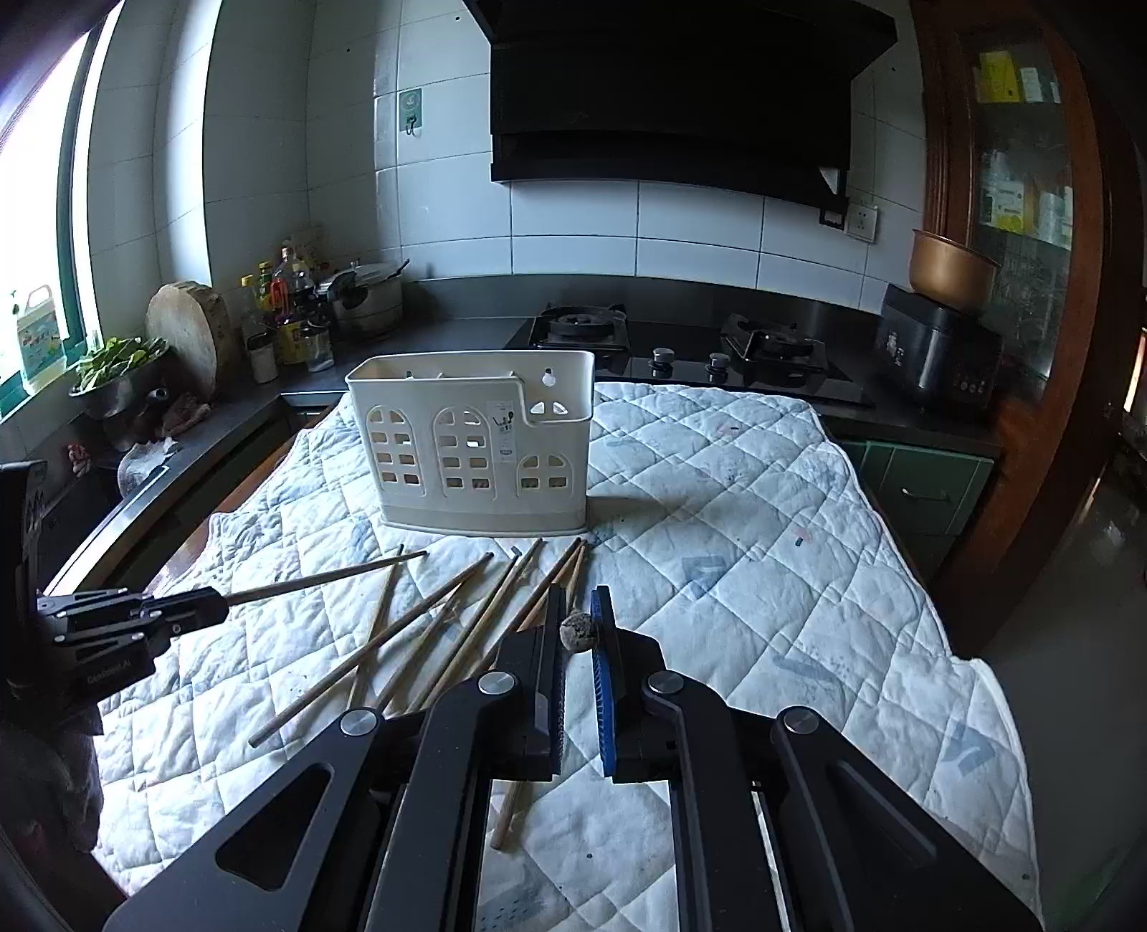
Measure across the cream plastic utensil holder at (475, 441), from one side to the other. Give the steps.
True size ≈ 15.5 cm
Opposite edges: (470, 352), (470, 533)
Size in the image = 533 − 352 = 181 px
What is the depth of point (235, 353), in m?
0.727
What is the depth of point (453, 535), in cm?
37.9
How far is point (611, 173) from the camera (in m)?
0.856
